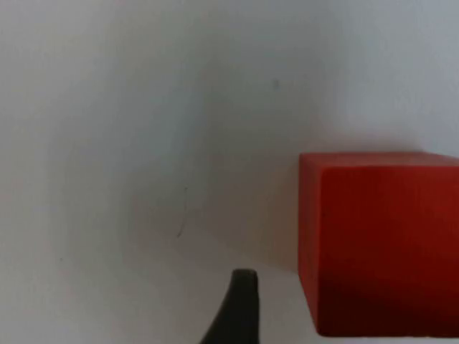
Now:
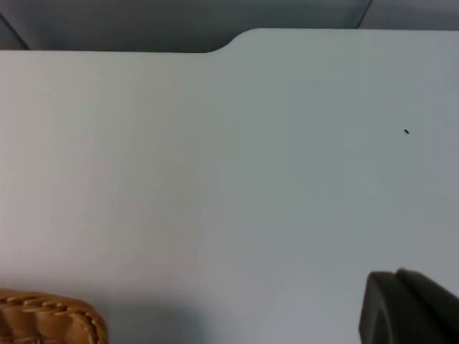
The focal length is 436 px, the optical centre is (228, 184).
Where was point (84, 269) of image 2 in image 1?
out of view
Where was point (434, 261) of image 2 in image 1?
out of view
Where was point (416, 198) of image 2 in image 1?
out of view
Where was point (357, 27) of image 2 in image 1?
out of view
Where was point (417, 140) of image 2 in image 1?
out of view
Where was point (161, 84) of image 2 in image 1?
out of view
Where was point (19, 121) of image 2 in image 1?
out of view
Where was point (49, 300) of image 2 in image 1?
out of view
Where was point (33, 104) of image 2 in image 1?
out of view
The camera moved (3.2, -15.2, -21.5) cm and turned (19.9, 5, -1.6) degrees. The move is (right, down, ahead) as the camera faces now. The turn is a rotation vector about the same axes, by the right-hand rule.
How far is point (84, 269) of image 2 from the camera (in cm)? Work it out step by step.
In image 1: out of view, so can't triangulate
Depth ≈ 41.1 cm
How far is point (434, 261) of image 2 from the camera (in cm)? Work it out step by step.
In image 1: out of view, so can't triangulate
Depth ≈ 42.1 cm
